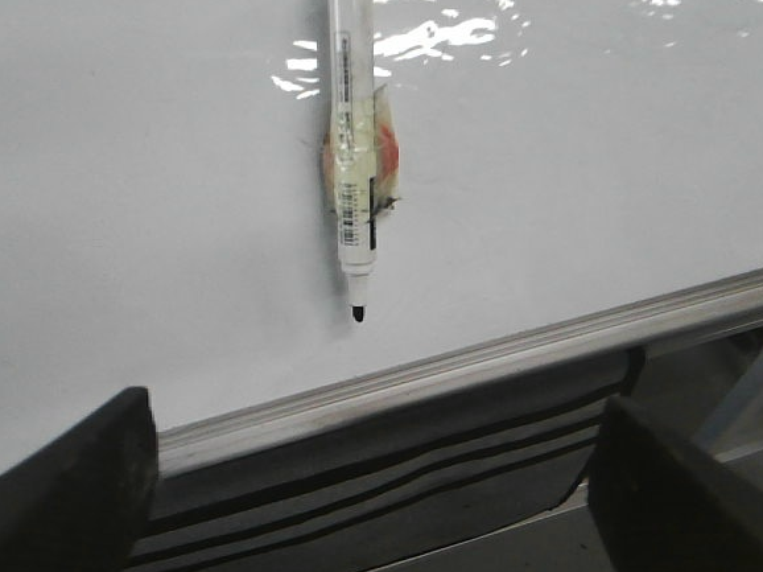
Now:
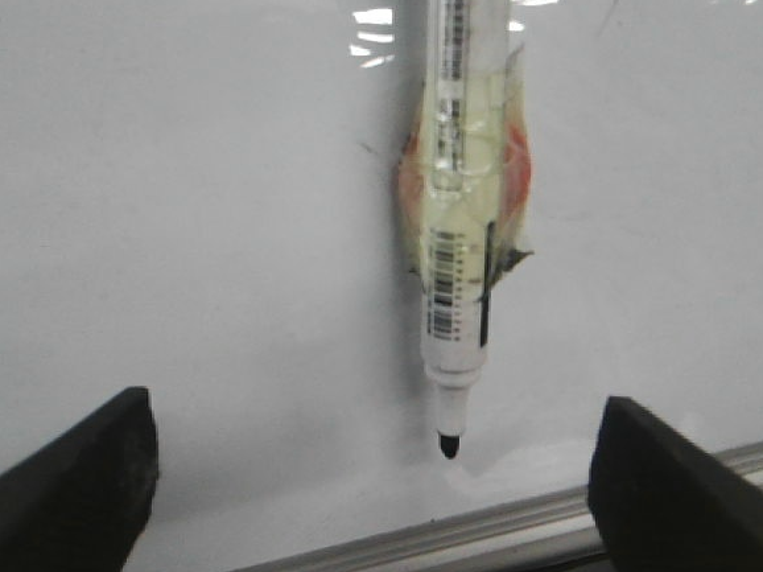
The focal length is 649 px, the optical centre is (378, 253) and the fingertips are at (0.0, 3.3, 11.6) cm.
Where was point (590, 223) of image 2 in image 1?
[438, 185]
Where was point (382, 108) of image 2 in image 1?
[312, 119]
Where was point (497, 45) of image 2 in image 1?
[366, 84]
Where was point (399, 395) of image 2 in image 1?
[330, 293]
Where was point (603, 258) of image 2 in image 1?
[449, 205]
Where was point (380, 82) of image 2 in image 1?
[311, 104]
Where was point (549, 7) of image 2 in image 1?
[405, 61]
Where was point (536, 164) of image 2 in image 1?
[401, 150]
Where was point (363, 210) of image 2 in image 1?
[302, 179]
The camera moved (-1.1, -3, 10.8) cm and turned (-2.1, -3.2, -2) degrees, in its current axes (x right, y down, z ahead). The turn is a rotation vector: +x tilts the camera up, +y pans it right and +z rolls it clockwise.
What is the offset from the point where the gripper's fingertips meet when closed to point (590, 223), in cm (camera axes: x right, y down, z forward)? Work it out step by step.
In image 1: (438, 185)
Lens distortion: small
Corrected for the turn = (438, 185) rotated by (2.1, 3.2, 2) degrees = (478, 163)
Shift in x = 478 - 590 = -112 px
Pixels from centre = 478 - 378 = 100 px
Depth = (focal length × move right - pixels from centre × move ahead) / shift = (649 × (-1.1) - 100 × 10.8) / (-112) = (-713.9 - 1080) / (-112) = -1793.9 / (-112) = 16.0 cm
Right of the camera = (x - centre x) × depth / focal length = (590 - 378) × 16.0 / 649 = 5.2 cm
Down from the camera = (y - centre y) × depth / focal length = (223 - 253) × 16.0 / 649 = -0.7 cm
From the fingertips = (right, down, depth) - fingertips = (5.2, -0.7, 16.0) - (0.0, 3.3, 11.6) = (5.2, -4.0, 4.4) cm
Between the fingers? no
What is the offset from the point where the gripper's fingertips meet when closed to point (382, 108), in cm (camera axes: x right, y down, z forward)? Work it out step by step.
In image 1: (312, 119)
Lens distortion: small
Corrected for the turn = (312, 119) rotated by (2.1, 3.2, 2) degrees = (353, 93)
Shift in x = 353 - 382 = -29 px
Pixels from centre = 353 - 378 = -25 px
Depth = (focal length × move right - pixels from centre × move ahead) / shift = (649 × (-1.1) - (-25) × 10.8) / (-29) = (-713.9 - (-270)) / (-29) = -443.9 / (-29) = 15.3 cm
Right of the camera = (x - centre x) × depth / focal length = (382 - 378) × 15.3 / 649 = 0.1 cm
Down from the camera = (y - centre y) × depth / focal length = (108 - 253) × 15.3 / 649 = -3.4 cm
From the fingertips = (right, down, depth) - fingertips = (0.1, -3.4, 15.3) - (0.0, 3.3, 11.6) = (0.1, -6.7, 3.7) cm
Between the fingers? no
